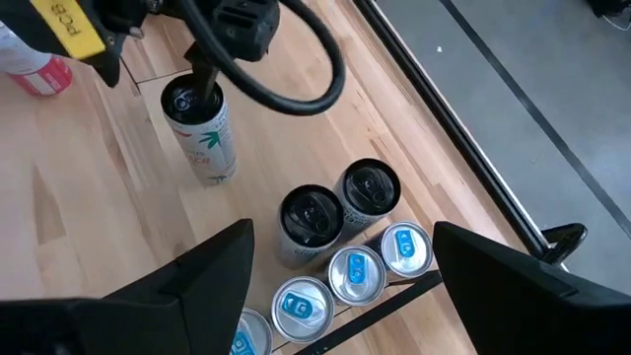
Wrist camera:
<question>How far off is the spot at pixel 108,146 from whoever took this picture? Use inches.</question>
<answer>18.1 in</answer>
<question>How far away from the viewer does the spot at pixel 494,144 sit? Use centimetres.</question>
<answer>167.5 cm</answer>
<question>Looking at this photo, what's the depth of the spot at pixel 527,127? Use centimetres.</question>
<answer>175.6 cm</answer>
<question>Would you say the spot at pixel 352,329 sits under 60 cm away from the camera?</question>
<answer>yes</answer>
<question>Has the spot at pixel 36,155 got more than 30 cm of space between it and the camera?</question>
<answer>yes</answer>
